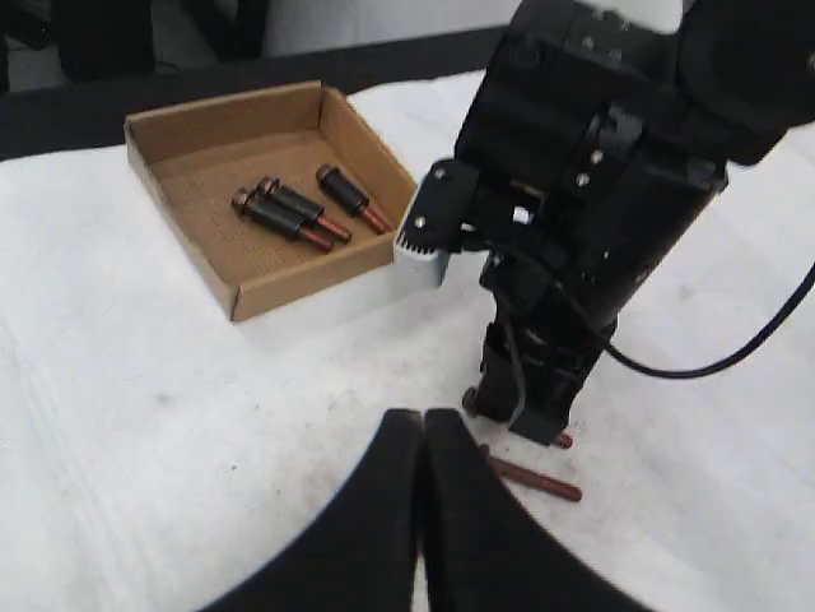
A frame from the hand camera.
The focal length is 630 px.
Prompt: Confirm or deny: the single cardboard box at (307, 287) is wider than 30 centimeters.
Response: No

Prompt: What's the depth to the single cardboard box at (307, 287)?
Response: 40.6 centimeters

